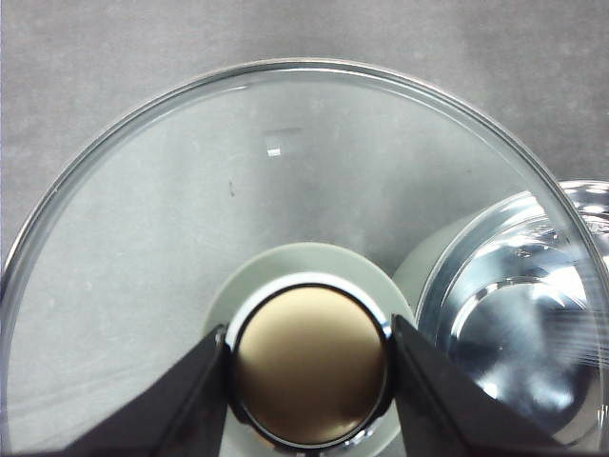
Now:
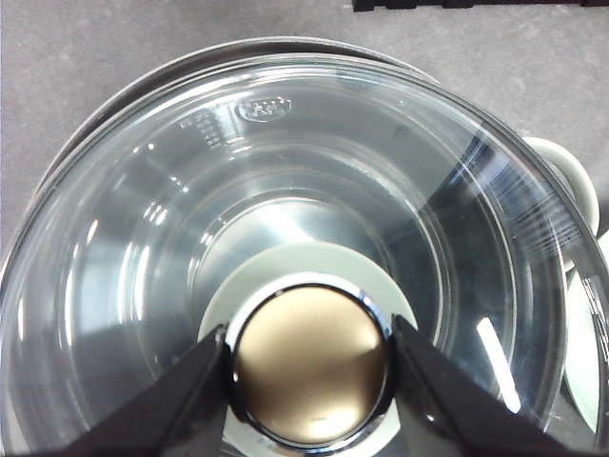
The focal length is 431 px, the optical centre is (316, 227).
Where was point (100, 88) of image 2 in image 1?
[416, 150]
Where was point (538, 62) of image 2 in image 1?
out of view
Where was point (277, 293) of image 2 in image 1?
moved
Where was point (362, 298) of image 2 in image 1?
moved
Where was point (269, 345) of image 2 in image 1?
moved
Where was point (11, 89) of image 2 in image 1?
[353, 126]
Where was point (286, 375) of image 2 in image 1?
moved
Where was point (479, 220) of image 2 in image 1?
out of view
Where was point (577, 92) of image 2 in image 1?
out of view
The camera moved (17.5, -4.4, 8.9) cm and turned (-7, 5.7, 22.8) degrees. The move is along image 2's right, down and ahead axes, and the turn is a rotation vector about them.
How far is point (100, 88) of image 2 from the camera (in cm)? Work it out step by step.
Same point in image 1: (416, 150)
Lens distortion: small
With the camera's turn undone = (416, 150) rotated by (7, -5.7, -22.8) degrees = (327, 72)
Disparity in x = 327 - 100 = 227 px
Pixels from centre = 327 - 316 = 11 px
Depth = (focal length * move right - pixels from centre * move ahead) / disparity = (431 * 17.5 - 11 * 8.9) / 227 = (7542.5 - 97.9) / 227 = 7444.6 / 227 = 32.8 cm
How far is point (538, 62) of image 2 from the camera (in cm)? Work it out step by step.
Same point in image 1: out of view, so can't triangulate
Depth by eye ≈ 35.1 cm
